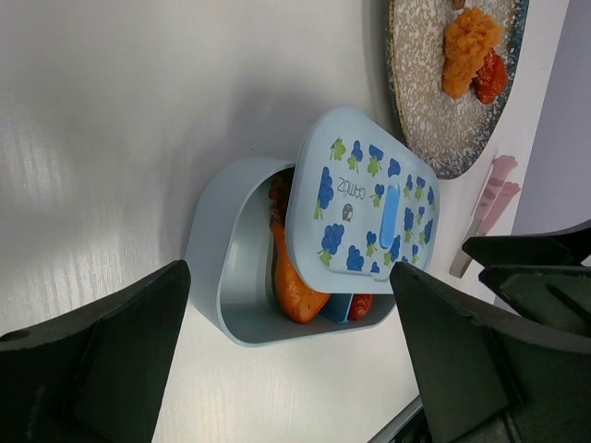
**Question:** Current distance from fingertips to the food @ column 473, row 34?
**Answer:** 26.8 centimetres

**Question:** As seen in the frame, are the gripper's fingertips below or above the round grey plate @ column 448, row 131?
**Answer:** below

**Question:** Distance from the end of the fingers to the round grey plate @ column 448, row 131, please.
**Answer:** 28.7 centimetres

